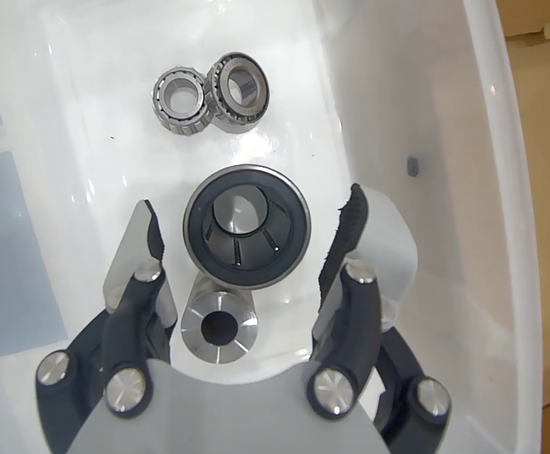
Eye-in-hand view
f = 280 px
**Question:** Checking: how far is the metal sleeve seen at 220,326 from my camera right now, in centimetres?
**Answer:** 13.4 cm

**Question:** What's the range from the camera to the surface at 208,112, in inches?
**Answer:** 6.0 in

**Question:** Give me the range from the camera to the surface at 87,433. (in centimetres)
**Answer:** 5.2 cm

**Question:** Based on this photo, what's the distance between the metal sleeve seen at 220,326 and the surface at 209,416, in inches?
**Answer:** 3.1 in

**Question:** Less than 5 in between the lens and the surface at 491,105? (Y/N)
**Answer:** Y

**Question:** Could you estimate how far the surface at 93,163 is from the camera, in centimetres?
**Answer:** 15.8 cm

